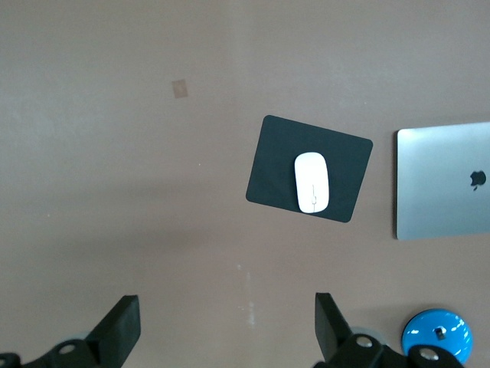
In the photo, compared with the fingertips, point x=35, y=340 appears lower.
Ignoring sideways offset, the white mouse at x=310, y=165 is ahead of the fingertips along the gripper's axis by 37.8 centimetres.
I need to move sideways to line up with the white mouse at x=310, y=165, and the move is 12.3 centimetres to the right.
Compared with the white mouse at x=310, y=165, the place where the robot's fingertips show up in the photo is lower.
